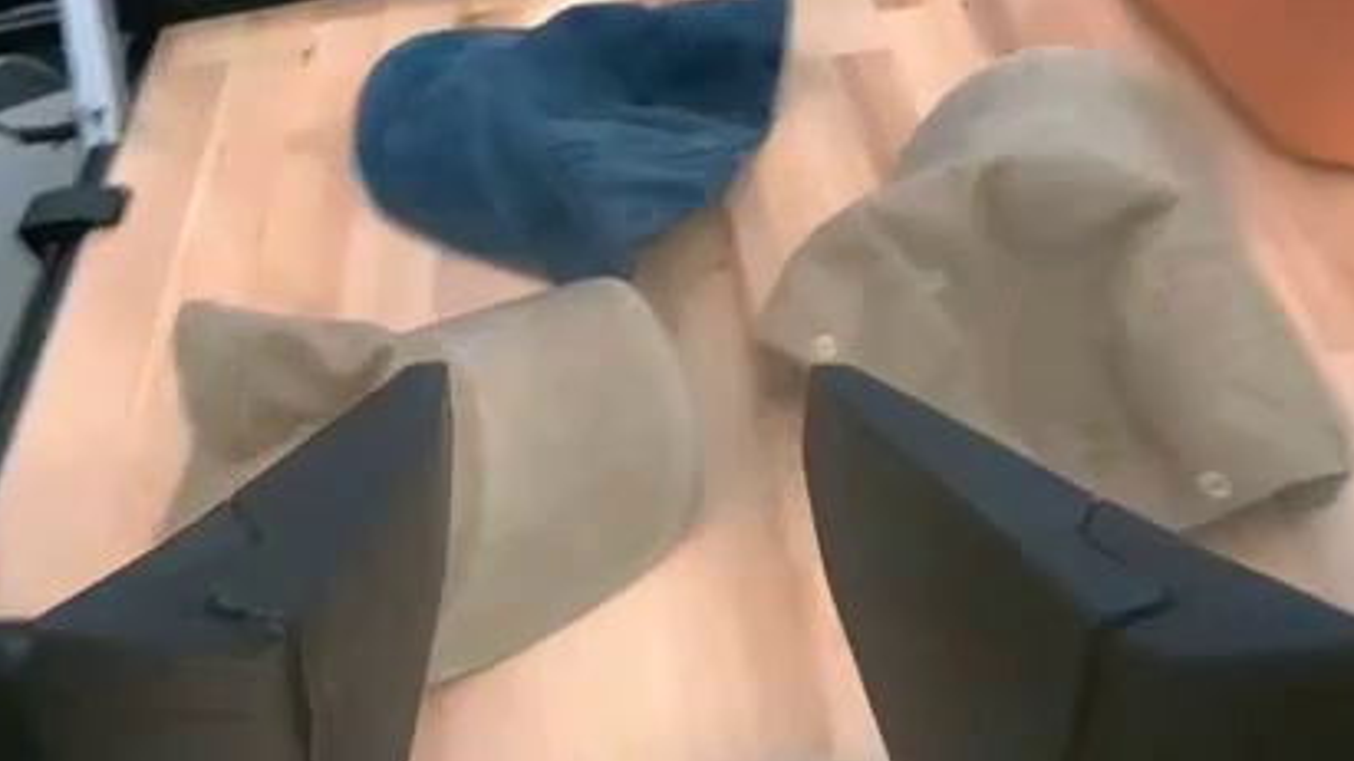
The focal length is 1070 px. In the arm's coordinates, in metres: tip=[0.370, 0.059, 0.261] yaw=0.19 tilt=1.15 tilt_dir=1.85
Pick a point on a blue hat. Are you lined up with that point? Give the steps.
Blue hat: pixel (581, 123)
Where the gripper would land if it went straight down: below the picture
Offset right in the picture: about -0.036 m
Offset up in the picture: about 0.304 m
Picture right, in the arm's axes = (cos(yaw), sin(yaw)) = (cos(0.19), sin(0.19)) = (0.982, 0.189)
Picture up, in the arm's axes = (-sin(yaw), cos(yaw)) = (-0.189, 0.982)
Move = offset right * picture right + offset up * picture up = -0.036 * (0.982, 0.189) + 0.304 * (-0.189, 0.982) = (-0.093, 0.292) m
Goal = tip + move = (0.370, 0.059) + (-0.093, 0.292) = (0.277, 0.351) m
Length of the move = sqrt((-0.093)^2 + 0.292^2) = 0.306 m
Lined up (within 0.02 m)? 0.306 >= 0.02, so no
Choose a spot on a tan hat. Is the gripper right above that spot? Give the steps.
Tan hat: pixel (479, 449)
Where the gripper would land if it went straight down: below the picture
Offset right in the picture: about -0.079 m
Offset up in the picture: about 0.150 m
Picture right, in the arm's axes = (cos(yaw), sin(yaw)) = (cos(0.19), sin(0.19)) = (0.982, 0.189)
Picture up, in the arm's axes = (-sin(yaw), cos(yaw)) = (-0.189, 0.982)
Move = offset right * picture right + offset up * picture up = -0.079 * (0.982, 0.189) + 0.150 * (-0.189, 0.982) = (-0.106, 0.132) m
Goal = tip + move = (0.370, 0.059) + (-0.106, 0.132) = (0.264, 0.191) m
Length of the move = sqrt((-0.106)^2 + 0.132^2) = 0.169 m
Lined up (within 0.02 m)? 0.169 >= 0.02, so no
